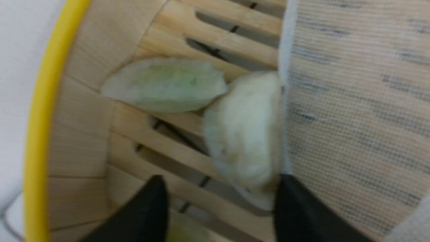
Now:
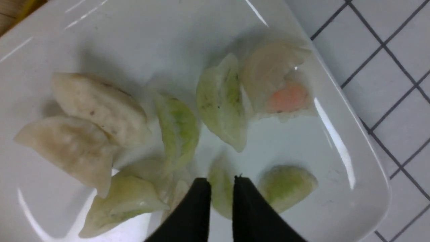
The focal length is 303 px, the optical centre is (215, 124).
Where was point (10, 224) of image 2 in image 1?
out of view
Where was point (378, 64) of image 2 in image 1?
out of view
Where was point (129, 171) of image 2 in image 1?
out of view
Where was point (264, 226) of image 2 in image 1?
on the gripper
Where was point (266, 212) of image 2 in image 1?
on the gripper
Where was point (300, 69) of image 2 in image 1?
out of view
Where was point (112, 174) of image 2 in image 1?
out of view
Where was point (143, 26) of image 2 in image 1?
out of view
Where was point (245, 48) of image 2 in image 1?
out of view
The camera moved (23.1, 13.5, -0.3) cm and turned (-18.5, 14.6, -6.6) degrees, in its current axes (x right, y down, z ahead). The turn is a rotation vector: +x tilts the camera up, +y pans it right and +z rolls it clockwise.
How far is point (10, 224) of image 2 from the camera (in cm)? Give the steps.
In image 1: out of view, so can't triangulate
Depth by eye ~ 18.2 cm
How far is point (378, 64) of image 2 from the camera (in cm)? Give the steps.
In image 1: out of view, so can't triangulate
Depth by eye ~ 21.3 cm
